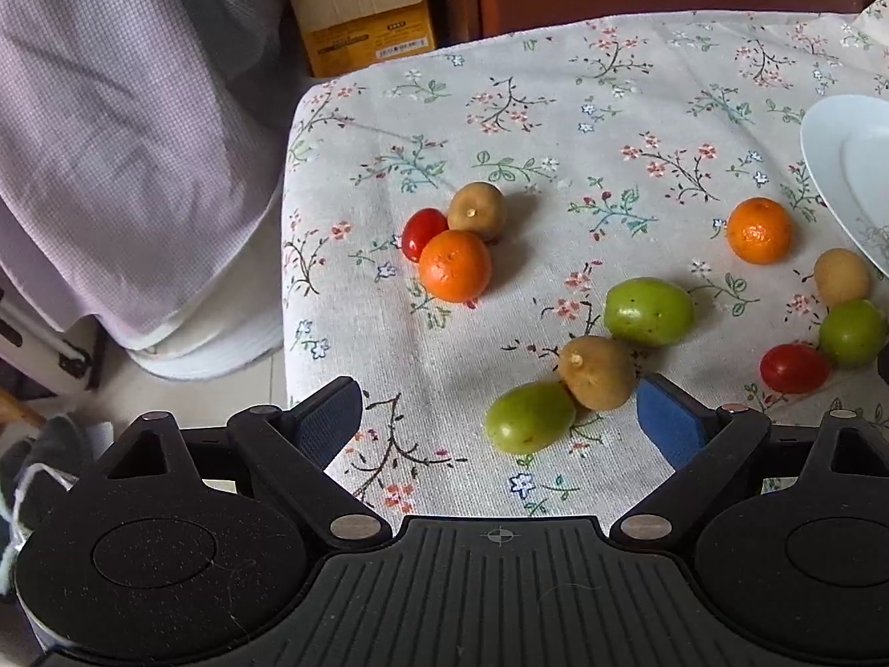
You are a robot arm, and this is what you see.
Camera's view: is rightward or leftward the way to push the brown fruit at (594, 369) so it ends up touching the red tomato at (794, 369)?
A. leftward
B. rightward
B. rightward
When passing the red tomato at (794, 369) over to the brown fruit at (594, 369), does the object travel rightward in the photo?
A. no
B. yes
A. no
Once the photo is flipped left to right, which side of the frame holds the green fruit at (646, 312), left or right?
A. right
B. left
B. left
